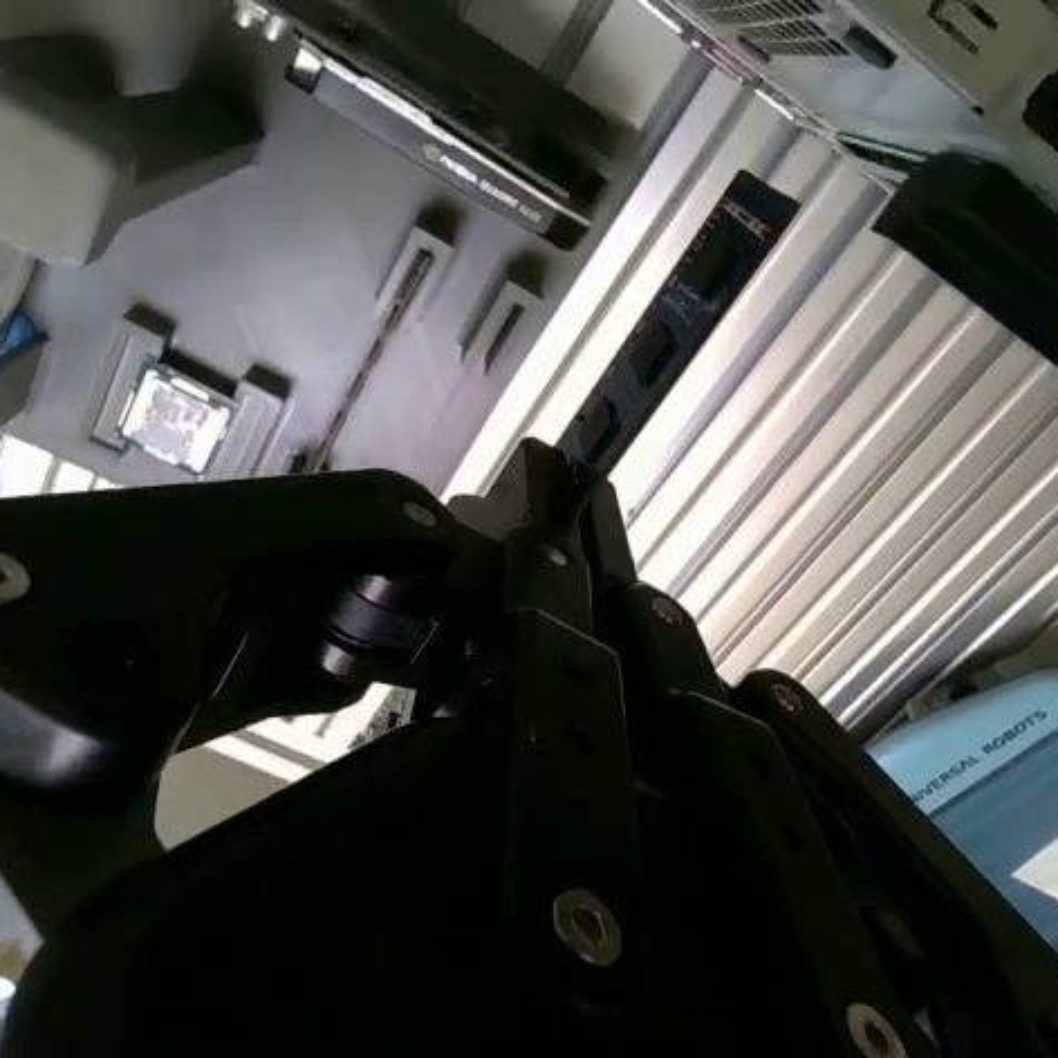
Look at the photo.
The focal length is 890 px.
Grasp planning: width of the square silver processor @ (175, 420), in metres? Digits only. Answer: 0.036
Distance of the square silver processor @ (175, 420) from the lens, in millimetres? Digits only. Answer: 334
